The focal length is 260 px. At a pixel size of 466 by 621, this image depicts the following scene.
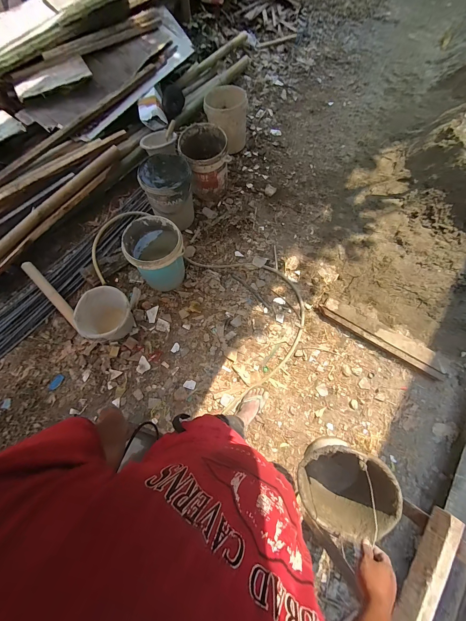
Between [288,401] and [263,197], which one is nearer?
[288,401]

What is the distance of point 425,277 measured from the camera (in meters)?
1.73

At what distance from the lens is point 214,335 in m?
1.58

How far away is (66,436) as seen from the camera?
303 millimetres

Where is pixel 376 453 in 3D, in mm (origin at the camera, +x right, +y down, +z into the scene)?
(743, 737, 1324)

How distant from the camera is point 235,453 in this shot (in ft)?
1.39

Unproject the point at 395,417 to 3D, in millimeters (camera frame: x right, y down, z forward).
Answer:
(887, 585, 1395)

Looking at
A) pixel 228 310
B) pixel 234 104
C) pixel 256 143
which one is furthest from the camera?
pixel 256 143

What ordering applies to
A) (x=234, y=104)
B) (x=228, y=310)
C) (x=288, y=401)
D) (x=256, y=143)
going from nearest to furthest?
(x=288, y=401)
(x=228, y=310)
(x=234, y=104)
(x=256, y=143)

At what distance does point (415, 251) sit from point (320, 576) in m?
1.94

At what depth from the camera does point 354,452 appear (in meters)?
0.80

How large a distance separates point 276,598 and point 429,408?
1.58 m

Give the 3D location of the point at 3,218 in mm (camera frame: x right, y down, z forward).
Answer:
(-1427, -575, 1595)

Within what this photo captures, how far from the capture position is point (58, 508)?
19.5cm

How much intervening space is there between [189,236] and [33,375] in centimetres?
129.7

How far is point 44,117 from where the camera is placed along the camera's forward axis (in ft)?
5.57

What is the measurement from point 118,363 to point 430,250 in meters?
2.21

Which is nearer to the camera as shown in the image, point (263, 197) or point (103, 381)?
point (103, 381)

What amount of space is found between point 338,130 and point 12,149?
2.48 meters

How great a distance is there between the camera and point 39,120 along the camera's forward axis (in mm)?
1693

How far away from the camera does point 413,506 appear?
2.903 ft

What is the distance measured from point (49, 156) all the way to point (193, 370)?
172.2cm

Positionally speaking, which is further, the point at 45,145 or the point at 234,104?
the point at 234,104
